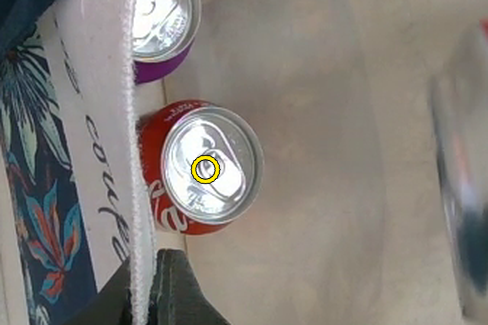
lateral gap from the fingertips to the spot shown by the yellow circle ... right 2 cm
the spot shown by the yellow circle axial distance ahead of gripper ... 9 cm
